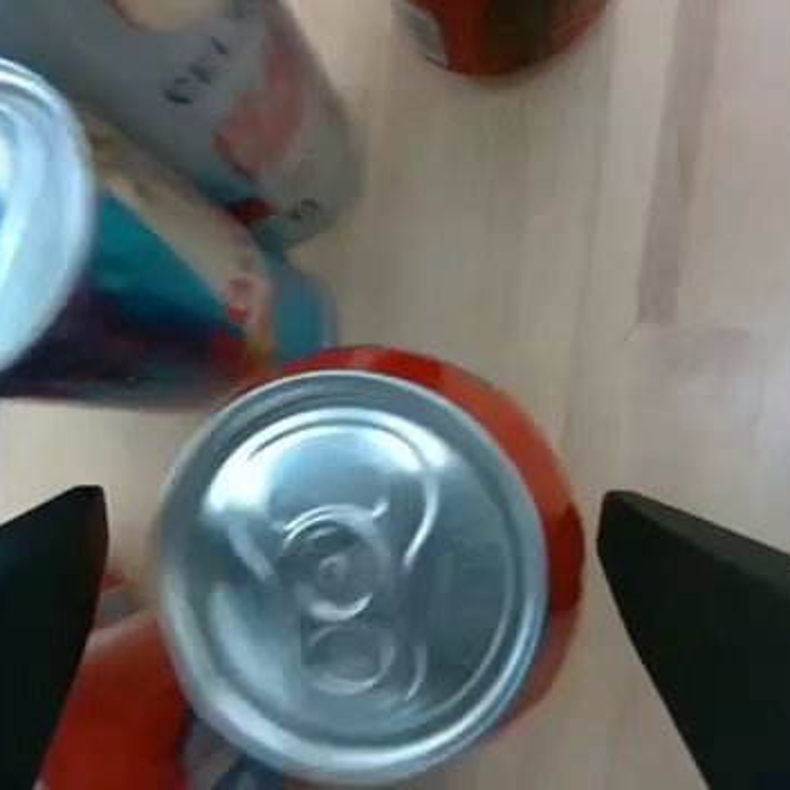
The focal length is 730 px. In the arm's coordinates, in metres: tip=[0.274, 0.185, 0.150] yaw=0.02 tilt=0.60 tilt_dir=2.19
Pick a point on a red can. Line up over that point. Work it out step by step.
Red can: pixel (348, 571)
Where the gripper would land: (356, 519)
Error right in the image ≈ 0.003 m
Error up in the image ≈ -0.006 m
Image right, in the arm's axes = (cos(yaw), sin(yaw)) = (cos(0.02), sin(0.02)) = (1.000, 0.020)
Image up, in the arm's axes = (-sin(yaw), cos(yaw)) = (-0.020, 1.000)
Move = error right × image right + error up × image up = 0.003 × (1.000, 0.020) + (-0.006) × (-0.020, 1.000) = (0.003, -0.006) m
New position = tip + move = (0.274, 0.185) + (0.003, -0.006) = (0.277, 0.179) m
Distance to move = √(0.003² + (-0.006)²) = 0.007 m
Already lined up (within 0.02 m)? 0.007 < 0.02, so yes
